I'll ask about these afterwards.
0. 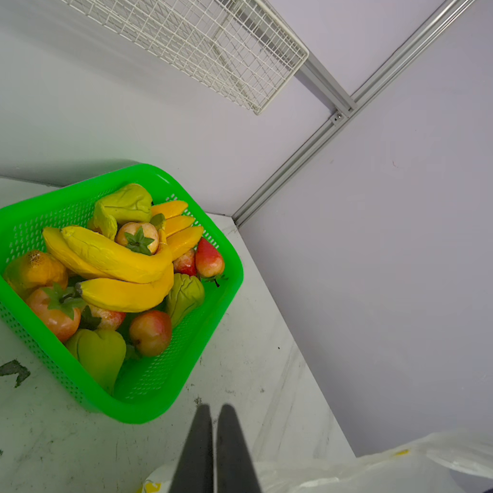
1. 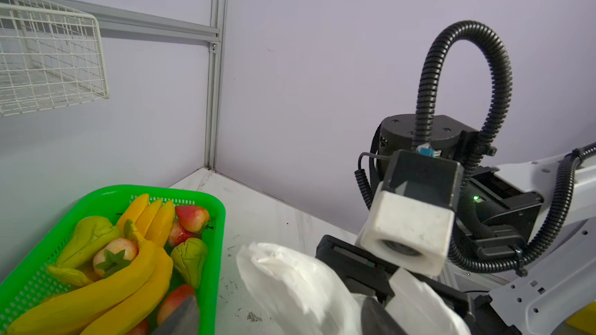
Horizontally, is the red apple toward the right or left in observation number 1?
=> Left.
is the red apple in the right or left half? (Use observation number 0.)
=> Left.
